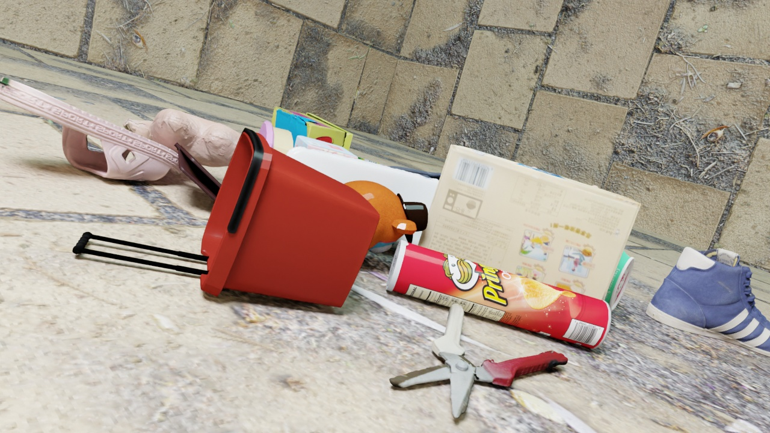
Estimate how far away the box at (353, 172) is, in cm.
70.1
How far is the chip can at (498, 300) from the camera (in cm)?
54.8
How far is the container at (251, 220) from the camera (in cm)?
44.9
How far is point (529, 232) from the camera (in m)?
0.589
